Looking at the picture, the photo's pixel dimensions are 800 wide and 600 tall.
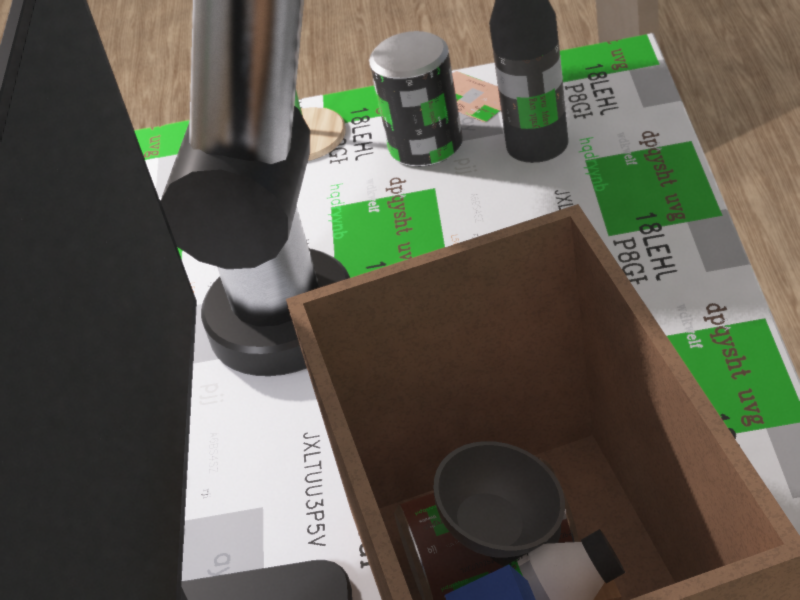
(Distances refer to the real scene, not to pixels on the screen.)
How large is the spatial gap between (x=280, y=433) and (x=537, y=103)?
1.284ft

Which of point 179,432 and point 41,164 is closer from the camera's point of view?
point 41,164

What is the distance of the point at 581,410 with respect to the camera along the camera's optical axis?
998mm

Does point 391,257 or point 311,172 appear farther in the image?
point 311,172

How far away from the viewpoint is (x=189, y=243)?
3.416ft

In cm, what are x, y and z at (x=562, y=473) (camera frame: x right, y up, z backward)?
(12.0, -12.8, -99.8)

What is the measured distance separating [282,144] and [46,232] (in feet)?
1.211

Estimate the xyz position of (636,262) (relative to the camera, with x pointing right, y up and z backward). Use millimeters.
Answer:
(202, 32, -1153)

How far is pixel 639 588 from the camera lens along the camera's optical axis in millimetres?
916

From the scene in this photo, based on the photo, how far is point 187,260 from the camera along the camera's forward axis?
1.255 meters

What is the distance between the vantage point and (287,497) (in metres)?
1.028

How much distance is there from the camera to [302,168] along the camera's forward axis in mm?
1065

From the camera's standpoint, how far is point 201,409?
3.646 feet

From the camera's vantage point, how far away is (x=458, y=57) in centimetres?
268.1

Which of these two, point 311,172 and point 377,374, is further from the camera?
point 311,172

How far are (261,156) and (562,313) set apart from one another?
0.838ft

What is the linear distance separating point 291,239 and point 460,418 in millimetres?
217

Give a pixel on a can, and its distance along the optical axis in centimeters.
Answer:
(417, 98), 124.1 centimeters
